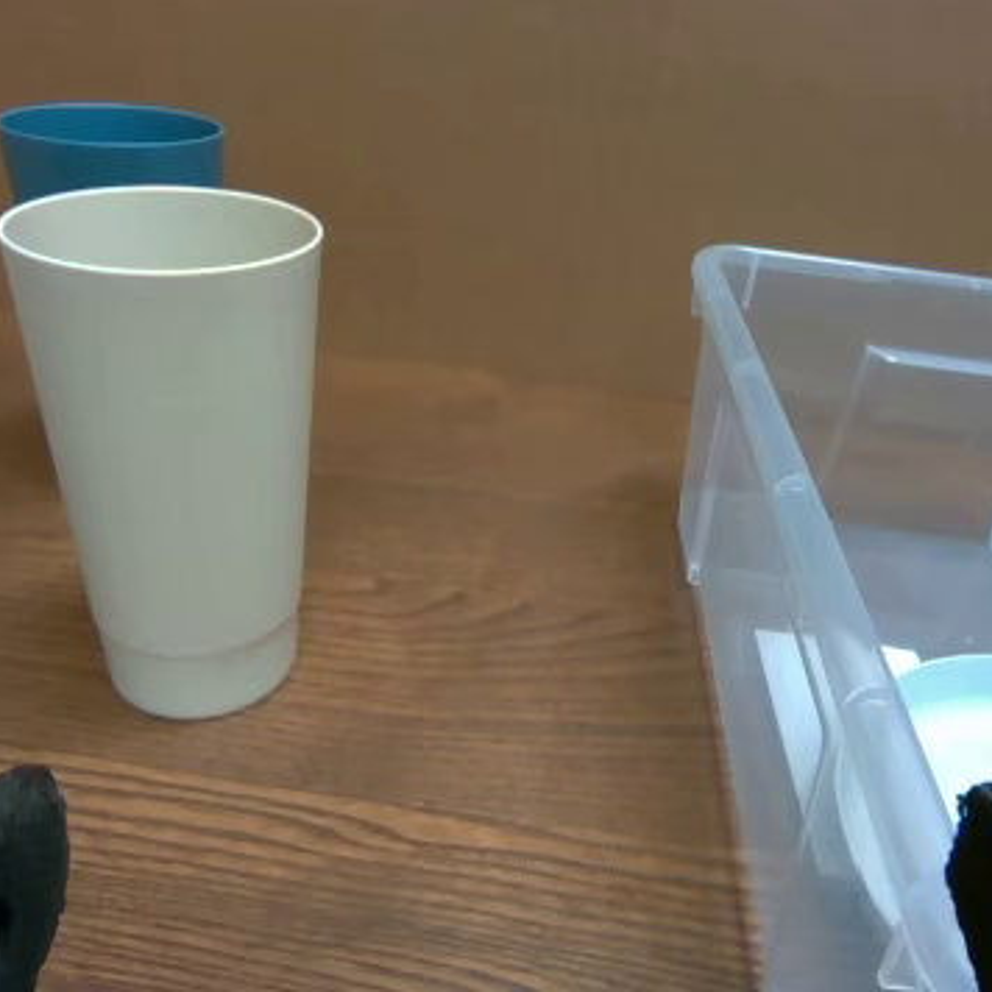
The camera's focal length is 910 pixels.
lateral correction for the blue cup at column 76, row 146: left
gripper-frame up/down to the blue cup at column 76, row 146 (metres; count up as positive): 0.040
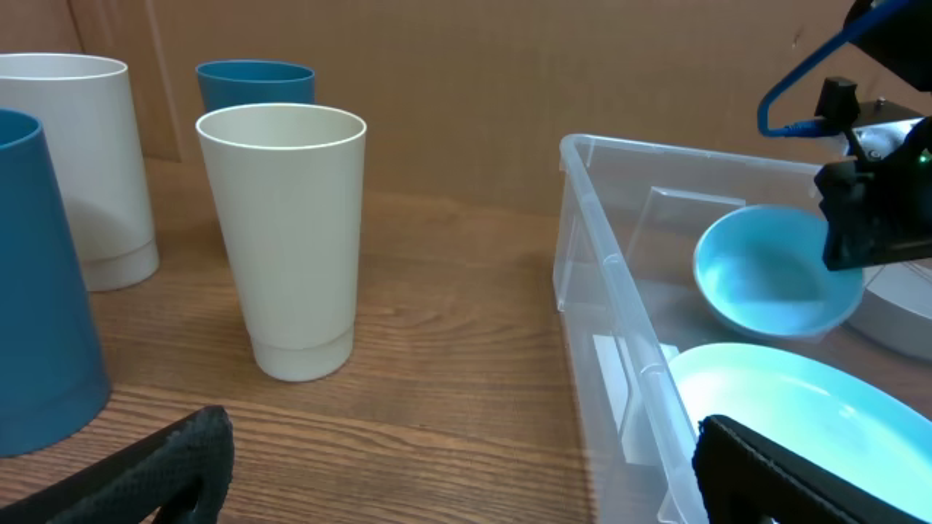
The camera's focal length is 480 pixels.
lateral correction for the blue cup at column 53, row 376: left
